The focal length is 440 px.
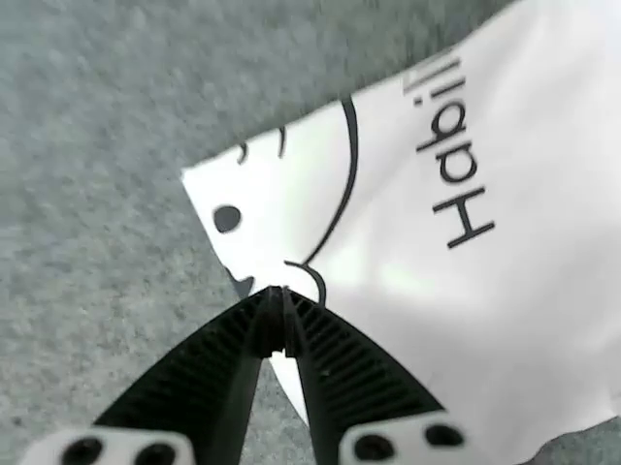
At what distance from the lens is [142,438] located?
0.07 metres

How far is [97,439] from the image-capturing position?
7.3 centimetres

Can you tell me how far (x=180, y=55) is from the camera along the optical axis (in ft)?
0.48

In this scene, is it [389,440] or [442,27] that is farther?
[442,27]

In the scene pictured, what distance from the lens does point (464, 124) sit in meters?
0.15

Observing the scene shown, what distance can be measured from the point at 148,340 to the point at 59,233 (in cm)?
5.0

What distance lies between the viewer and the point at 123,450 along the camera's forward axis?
71mm

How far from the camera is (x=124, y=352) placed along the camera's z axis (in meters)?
0.17

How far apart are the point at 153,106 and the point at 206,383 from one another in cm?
9.9

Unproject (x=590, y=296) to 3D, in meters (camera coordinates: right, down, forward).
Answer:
(0.105, 0.025, 0.159)

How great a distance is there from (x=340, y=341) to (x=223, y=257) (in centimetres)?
6.8

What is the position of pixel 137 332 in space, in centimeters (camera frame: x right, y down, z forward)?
(-6.0, 3.9, 16.5)

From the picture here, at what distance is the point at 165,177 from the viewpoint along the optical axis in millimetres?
154

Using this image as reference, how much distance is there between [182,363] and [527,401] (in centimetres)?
13.7

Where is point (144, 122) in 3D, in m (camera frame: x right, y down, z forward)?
(-0.053, -0.036, 0.151)

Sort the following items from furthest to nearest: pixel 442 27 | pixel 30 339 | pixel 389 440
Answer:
pixel 30 339
pixel 442 27
pixel 389 440

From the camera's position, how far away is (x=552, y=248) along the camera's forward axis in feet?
0.52

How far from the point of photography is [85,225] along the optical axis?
0.518 feet

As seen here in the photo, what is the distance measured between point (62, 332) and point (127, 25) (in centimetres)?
11.2

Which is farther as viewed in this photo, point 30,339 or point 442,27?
point 30,339

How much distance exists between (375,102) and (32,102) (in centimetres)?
11.6

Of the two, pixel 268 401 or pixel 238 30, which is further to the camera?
pixel 268 401

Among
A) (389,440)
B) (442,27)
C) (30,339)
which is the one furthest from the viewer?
(30,339)
